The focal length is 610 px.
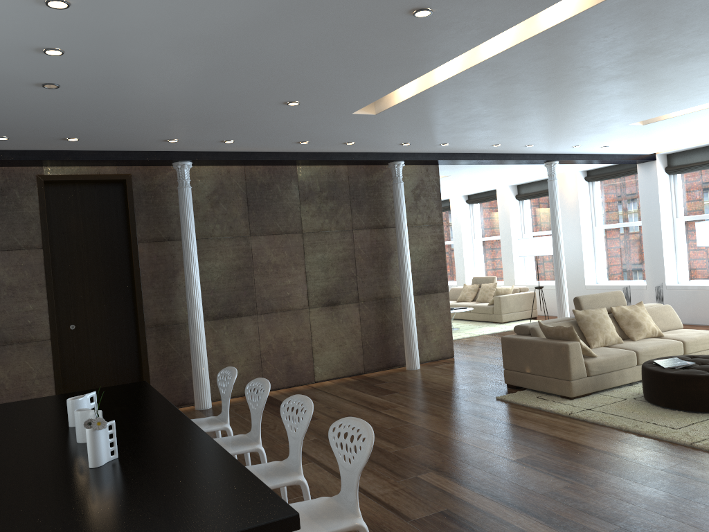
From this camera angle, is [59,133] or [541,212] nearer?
[59,133]

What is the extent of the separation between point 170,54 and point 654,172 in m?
9.55

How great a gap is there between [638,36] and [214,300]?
5351 mm

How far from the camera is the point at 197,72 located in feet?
14.0

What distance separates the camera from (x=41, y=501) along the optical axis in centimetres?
251

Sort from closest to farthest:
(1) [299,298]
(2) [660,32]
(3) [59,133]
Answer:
1. (2) [660,32]
2. (3) [59,133]
3. (1) [299,298]

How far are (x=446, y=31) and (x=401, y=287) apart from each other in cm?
501

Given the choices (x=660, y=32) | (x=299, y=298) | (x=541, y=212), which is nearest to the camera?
(x=660, y=32)

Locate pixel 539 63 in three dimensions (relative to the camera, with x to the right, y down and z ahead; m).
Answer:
(1.43, -1.57, 4.75)

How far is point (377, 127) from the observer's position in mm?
6595

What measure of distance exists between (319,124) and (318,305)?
2.80 metres

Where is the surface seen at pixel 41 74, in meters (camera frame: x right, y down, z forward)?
(-2.07, -1.27, 4.06)

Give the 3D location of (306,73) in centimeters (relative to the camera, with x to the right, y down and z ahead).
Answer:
(-35, -141, 450)

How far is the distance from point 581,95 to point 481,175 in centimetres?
590

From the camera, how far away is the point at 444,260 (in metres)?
9.19

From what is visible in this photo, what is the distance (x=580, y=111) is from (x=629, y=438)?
3551mm

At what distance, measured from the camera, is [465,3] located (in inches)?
137

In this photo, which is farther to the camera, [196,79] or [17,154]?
[17,154]

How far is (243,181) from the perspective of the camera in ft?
25.5

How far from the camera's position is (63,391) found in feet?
22.9

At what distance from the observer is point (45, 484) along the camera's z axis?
8.91 ft

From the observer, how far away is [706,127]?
8.43 metres

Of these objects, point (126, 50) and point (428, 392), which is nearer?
point (126, 50)
